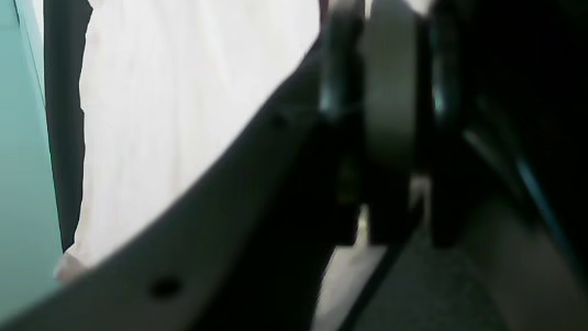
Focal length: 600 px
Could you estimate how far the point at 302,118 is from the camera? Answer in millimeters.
87
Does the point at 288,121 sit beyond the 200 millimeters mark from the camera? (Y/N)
N
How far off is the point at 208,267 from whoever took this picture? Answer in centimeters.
6.5
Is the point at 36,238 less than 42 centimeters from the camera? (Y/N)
N
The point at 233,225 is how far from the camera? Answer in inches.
2.8
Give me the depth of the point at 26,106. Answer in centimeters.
95.0
